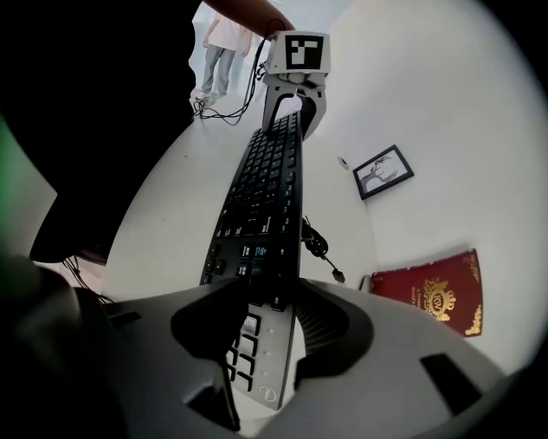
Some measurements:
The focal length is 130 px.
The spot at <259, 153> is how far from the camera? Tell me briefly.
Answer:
I'd estimate 7.0 inches.
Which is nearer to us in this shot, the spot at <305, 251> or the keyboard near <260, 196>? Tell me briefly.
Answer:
It's the keyboard near <260, 196>.
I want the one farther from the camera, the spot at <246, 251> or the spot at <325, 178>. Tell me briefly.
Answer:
Farther: the spot at <325, 178>
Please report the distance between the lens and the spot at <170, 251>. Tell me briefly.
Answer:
5.6 inches or so.
